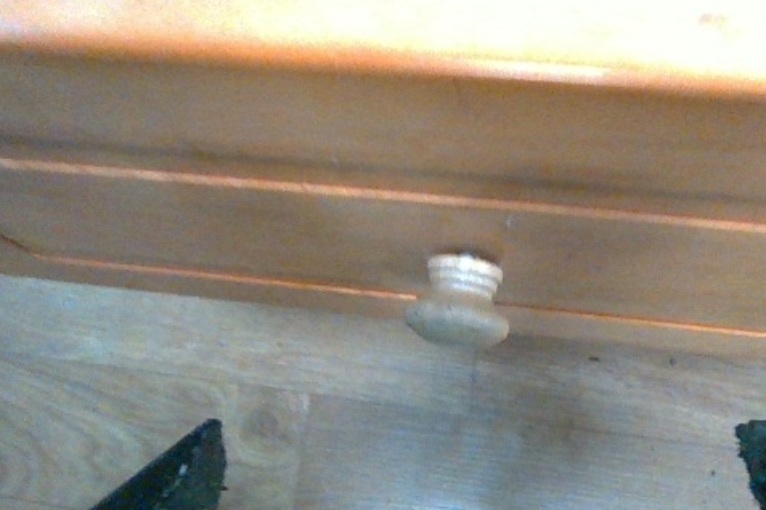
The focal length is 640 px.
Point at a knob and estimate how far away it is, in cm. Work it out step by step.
Pixel: (455, 313)
Edge pixels: (454, 344), (466, 253)
Apparent size = √((466 - 454)² + (344 - 253)²) = 92 px
Real size ≈ 2.0 cm
Depth = focal length × real size / apparent size = 640 × 2.0 / 92 = 13.9 cm
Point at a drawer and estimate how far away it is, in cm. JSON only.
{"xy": [721, 276], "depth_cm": 13.9}
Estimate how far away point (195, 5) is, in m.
0.093
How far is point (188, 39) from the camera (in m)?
0.092
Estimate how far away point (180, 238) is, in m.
0.164
